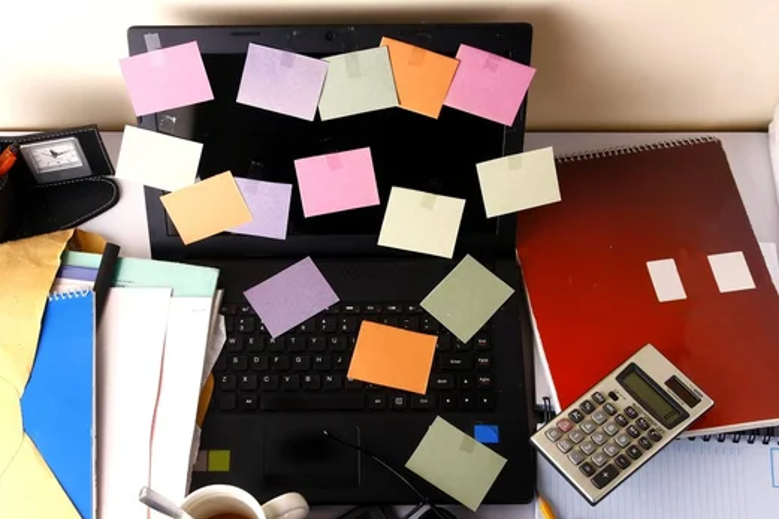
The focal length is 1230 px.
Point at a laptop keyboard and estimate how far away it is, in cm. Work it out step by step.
Position in the image: (328, 365)
Opposite edges: (217, 362), (492, 368)
Size in the image = √((492 - 217)² + (368 - 362)²) = 275 px
Actual size ≈ 26.4 cm
Depth = focal length · actual size / size in the image = 1230 · 26.4 / 275 = 118.1 cm
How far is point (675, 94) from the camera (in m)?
1.253
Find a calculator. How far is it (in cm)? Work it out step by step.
Position in the image: (621, 424)
Opposite edges: (558, 470), (687, 376)
Size in the image = √((687 - 558)² + (470 - 376)²) = 160 px
Actual size ≈ 14.5 cm
Depth = focal length · actual size / size in the image = 1230 · 14.5 / 160 = 111.5 cm
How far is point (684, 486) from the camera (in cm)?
115.1
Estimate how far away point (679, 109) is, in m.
1.276
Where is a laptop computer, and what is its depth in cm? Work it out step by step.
Position in the image: (358, 271)
Opposite edges: (313, 29), (385, 500)
Size in the image = √((385 - 313)² + (500 - 29)²) = 476 px
Actual size ≈ 45.8 cm
Depth = focal length · actual size / size in the image = 1230 · 45.8 / 476 = 118.3 cm
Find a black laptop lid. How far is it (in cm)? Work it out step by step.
Position in the image: (299, 138)
Opposite edges: (141, 123), (521, 147)
Size in the image = √((521 - 141)² + (147 - 123)²) = 381 px
Actual size ≈ 36.8 cm
Depth = focal length · actual size / size in the image = 1230 · 36.8 / 381 = 118.8 cm
